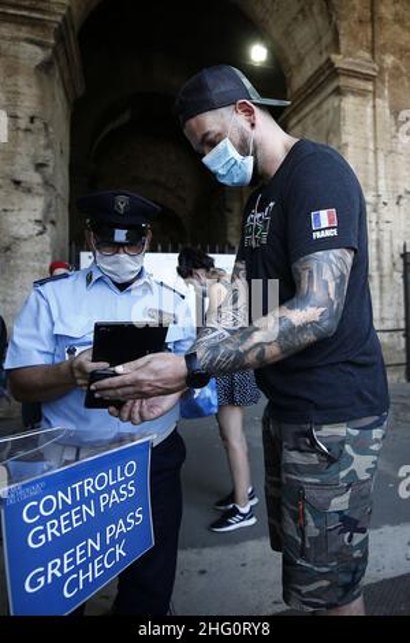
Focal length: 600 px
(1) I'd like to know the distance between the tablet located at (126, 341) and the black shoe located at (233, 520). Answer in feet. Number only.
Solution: 5.1
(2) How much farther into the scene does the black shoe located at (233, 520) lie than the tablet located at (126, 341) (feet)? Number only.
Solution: 4.2
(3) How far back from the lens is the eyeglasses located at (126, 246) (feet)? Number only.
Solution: 5.7
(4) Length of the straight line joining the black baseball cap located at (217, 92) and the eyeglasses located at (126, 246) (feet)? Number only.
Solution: 1.7
